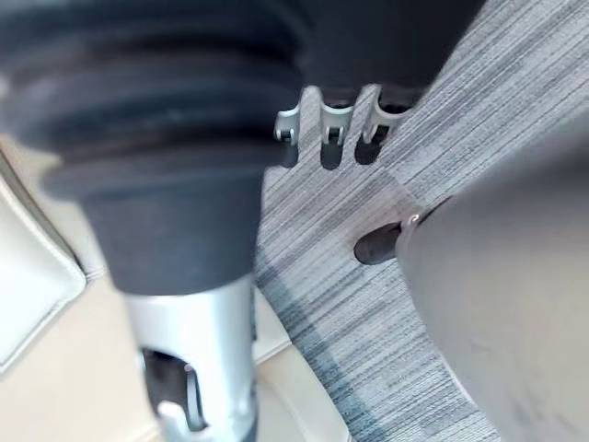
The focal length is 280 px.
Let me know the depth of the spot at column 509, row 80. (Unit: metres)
0.497 metres

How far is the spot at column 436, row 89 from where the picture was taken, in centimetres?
54.1 centimetres

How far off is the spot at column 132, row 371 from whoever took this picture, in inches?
11.9 inches

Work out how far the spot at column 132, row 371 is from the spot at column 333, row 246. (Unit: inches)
16.4 inches

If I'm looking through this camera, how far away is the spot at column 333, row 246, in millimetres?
596 millimetres

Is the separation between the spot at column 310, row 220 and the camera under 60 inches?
yes

